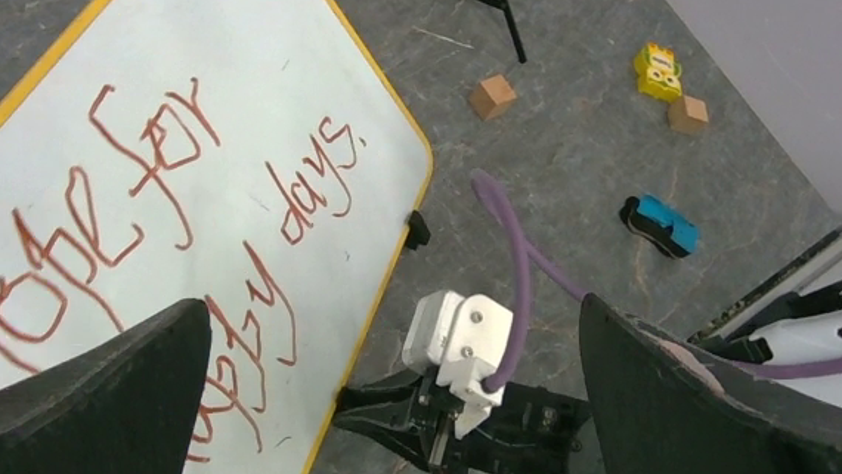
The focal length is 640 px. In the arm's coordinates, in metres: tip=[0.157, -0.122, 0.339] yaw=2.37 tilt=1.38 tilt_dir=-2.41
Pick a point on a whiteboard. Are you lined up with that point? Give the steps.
Whiteboard: at (195, 163)
Where the gripper would land if lowered straight down: (252, 466)
Error right in the image ≈ -0.056 m
Error up in the image ≈ 0.145 m
Image right, in the arm's axes = (cos(yaw), sin(yaw)) = (cos(2.37), sin(2.37)) = (-0.717, 0.697)
Image up, in the arm's axes = (-sin(yaw), cos(yaw)) = (-0.697, -0.717)
Move = error right × image right + error up × image up = -0.056 × (-0.717, 0.697) + 0.145 × (-0.697, -0.717) = (-0.061, -0.143) m
Goal = tip + move = (0.157, -0.122) + (-0.061, -0.143) = (0.096, -0.265) m
Distance to move = √((-0.061)² + (-0.143)²) = 0.155 m
Lined up (within 0.02 m)? 0.155 ≥ 0.02, so no
